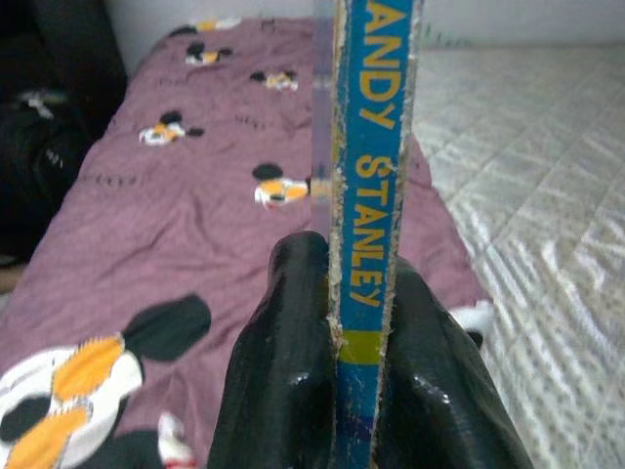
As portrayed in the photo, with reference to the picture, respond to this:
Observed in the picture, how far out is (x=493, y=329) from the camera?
0.474 meters

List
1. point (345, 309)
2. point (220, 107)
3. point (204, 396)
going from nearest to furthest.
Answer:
point (345, 309) → point (204, 396) → point (220, 107)

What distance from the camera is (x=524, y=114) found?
92.0cm

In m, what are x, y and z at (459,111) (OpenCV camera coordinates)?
(0.345, -0.288, 0.931)

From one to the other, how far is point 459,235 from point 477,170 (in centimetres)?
20.2

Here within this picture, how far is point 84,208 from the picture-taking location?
652 mm

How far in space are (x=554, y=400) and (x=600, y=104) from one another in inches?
34.23

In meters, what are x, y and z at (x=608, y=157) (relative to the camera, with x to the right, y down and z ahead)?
(0.582, -0.150, 0.774)

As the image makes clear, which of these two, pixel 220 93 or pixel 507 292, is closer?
pixel 507 292

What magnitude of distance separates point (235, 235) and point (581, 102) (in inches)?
36.71

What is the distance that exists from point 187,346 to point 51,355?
5.88 inches

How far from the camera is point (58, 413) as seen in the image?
37.8cm

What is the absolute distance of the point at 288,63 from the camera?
3.545ft

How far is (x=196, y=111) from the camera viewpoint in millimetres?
881

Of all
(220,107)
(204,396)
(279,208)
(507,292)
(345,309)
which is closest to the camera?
(345,309)

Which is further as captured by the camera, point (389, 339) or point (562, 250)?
point (562, 250)

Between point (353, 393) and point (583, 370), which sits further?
point (583, 370)

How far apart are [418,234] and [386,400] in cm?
51.4

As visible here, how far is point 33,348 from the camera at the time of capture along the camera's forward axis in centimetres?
44.2

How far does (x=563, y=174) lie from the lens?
729 mm

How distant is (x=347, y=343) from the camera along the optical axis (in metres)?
0.061

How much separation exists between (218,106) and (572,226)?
73.2cm

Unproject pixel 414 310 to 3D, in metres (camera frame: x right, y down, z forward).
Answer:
(0.018, 0.013, 0.069)
